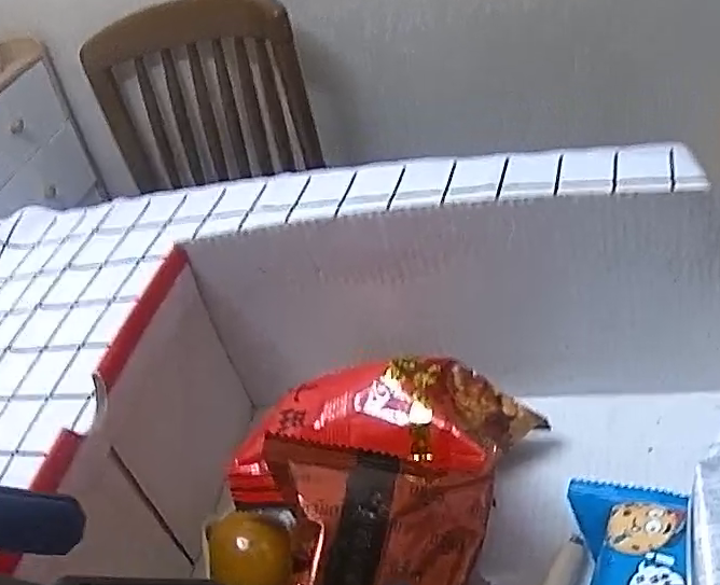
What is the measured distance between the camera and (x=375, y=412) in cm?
27.9

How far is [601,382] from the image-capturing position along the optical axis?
1.108ft

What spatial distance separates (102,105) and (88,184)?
6.29 inches

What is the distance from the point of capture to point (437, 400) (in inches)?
11.09

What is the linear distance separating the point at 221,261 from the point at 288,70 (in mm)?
801

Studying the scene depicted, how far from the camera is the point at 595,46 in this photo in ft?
3.63

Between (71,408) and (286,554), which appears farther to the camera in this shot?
(71,408)

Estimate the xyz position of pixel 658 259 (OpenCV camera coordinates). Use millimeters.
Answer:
(114, -15, 296)

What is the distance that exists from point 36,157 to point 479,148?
729 millimetres

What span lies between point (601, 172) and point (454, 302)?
213mm

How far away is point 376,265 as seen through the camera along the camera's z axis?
0.33 m

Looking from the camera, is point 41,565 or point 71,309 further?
point 71,309

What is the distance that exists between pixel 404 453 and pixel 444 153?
104.6cm

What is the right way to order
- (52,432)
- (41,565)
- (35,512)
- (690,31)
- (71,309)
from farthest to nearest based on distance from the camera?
(690,31)
(71,309)
(52,432)
(41,565)
(35,512)

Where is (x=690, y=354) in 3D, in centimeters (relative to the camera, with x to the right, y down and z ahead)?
(13.8, 2.5, 31.7)

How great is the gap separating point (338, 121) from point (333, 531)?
3.641 feet

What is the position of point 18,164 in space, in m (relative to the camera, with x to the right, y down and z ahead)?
(-0.561, -0.220, 1.219)

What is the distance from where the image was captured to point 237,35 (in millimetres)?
1123

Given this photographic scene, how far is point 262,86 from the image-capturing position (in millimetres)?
1192

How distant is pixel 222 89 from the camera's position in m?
1.24

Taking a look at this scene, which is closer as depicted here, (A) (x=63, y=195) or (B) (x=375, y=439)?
(B) (x=375, y=439)

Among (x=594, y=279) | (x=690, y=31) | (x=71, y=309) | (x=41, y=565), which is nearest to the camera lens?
(x=41, y=565)

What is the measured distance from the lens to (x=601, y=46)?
3.622 ft
